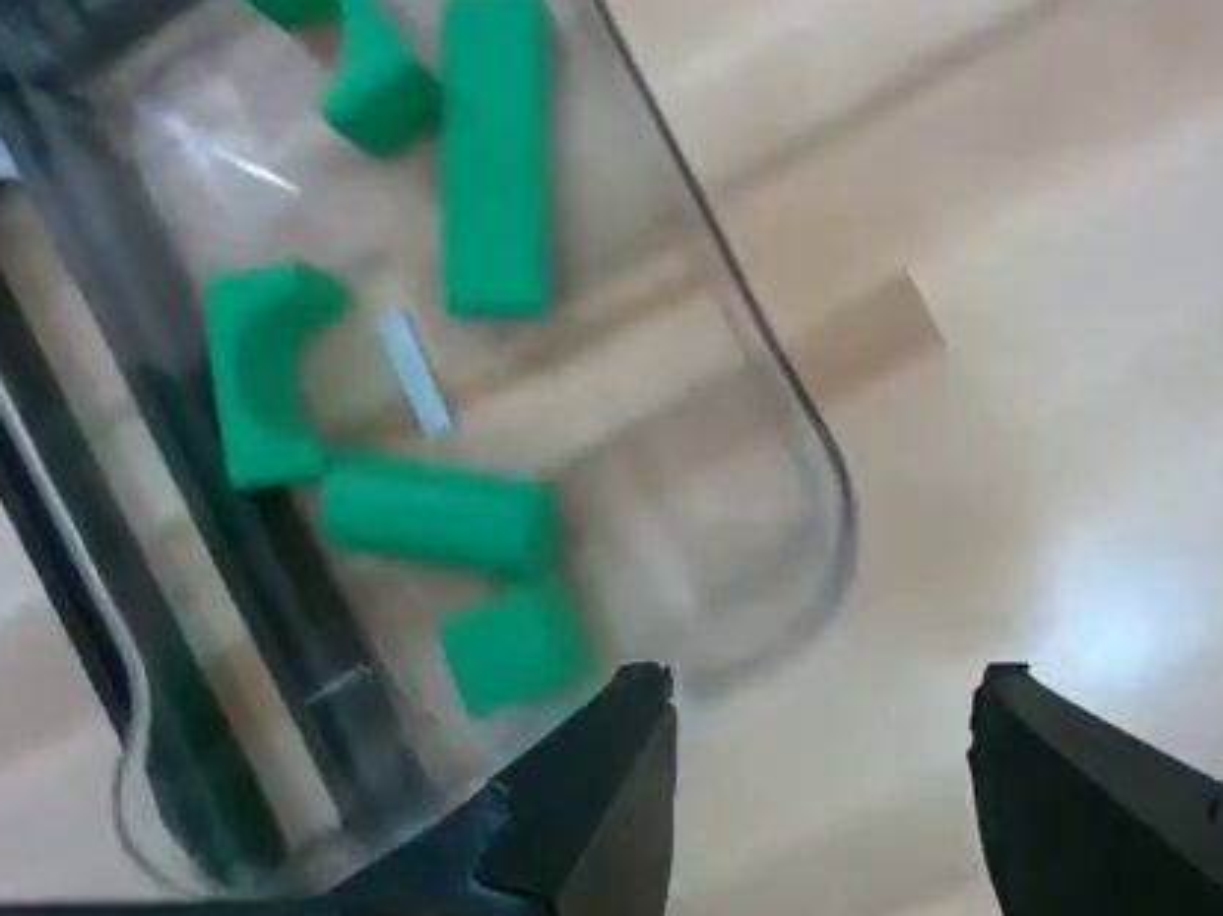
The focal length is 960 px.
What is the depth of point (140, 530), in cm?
31.0
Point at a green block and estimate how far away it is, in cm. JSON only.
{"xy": [488, 51], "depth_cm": 26.5}
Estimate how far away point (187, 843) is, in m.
0.29
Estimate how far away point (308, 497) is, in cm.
30.0
